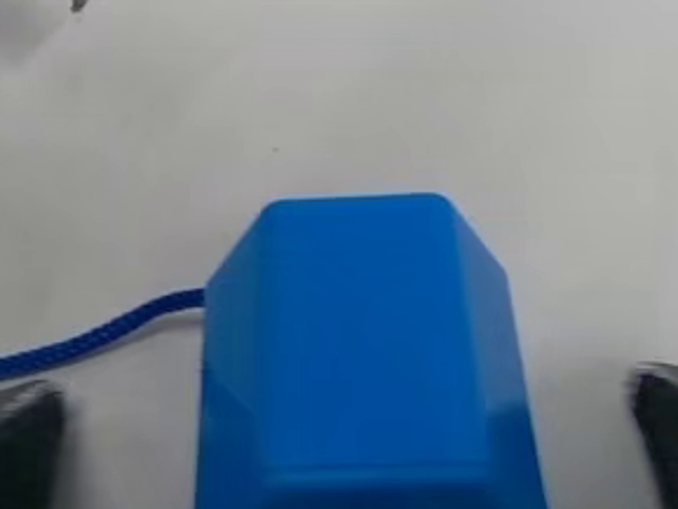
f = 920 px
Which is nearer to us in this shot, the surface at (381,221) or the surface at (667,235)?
Between the surface at (381,221) and the surface at (667,235), the one that comes first in depth is the surface at (381,221).
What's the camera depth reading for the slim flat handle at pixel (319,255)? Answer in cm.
I can't answer that: there isn't a slim flat handle in the photo.
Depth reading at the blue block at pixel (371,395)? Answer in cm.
Relative to the camera, the blue block at pixel (371,395) sits at a depth of 8.2 centimetres.
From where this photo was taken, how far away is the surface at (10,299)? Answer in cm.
The surface at (10,299) has a depth from the camera of 11.3 centimetres.
